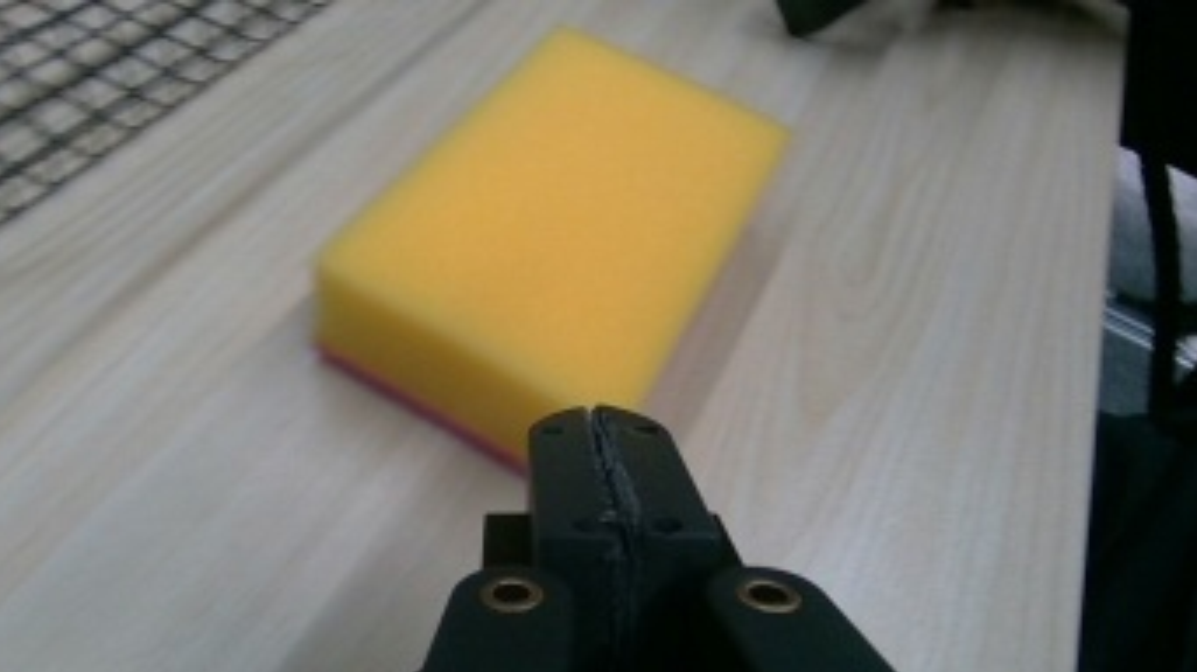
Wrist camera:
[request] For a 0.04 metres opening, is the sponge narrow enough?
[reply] No.
